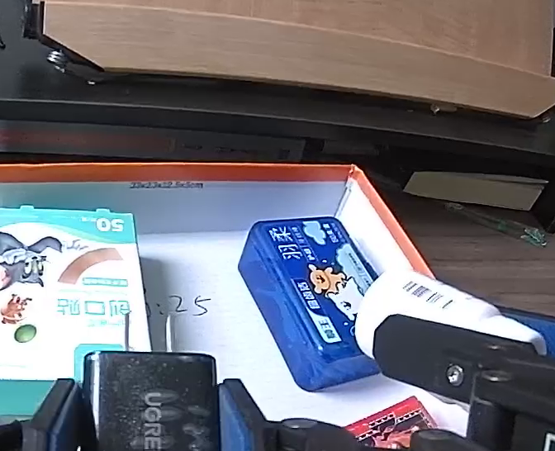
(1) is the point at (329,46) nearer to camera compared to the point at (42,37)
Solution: no
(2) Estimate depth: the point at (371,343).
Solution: approximately 0.184 m
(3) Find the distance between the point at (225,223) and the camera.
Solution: approximately 0.352 m
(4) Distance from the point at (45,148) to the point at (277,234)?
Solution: approximately 0.153 m
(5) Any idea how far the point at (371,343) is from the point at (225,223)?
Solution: approximately 0.181 m
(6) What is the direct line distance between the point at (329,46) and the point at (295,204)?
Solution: approximately 0.096 m
